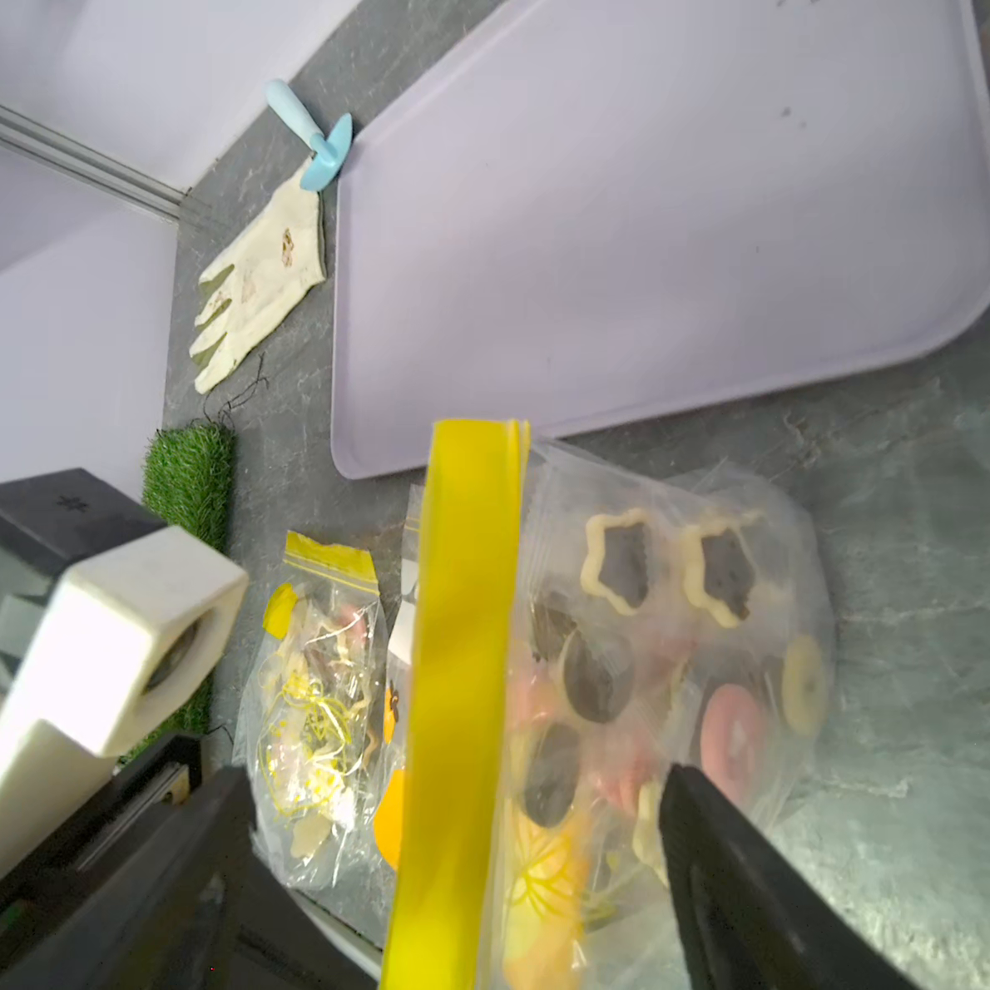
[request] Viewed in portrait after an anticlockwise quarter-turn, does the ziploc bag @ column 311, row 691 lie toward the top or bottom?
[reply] Bottom.
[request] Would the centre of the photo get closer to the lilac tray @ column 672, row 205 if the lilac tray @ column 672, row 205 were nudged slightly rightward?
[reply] No.
